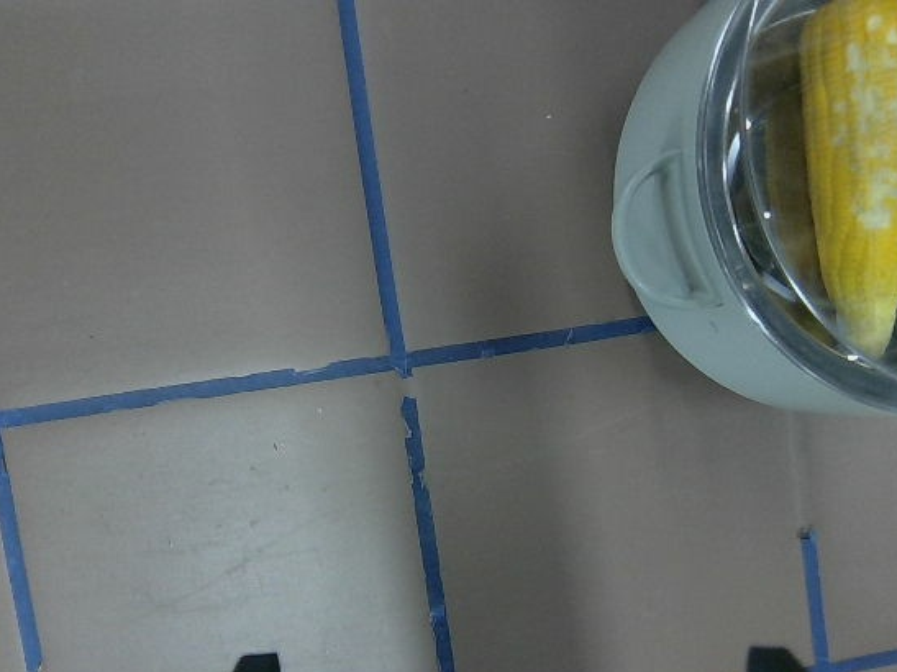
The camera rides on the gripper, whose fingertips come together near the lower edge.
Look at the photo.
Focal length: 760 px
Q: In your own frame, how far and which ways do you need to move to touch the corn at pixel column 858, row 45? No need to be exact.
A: 0.18 m to the right, 0.20 m up and 0.23 m forward.
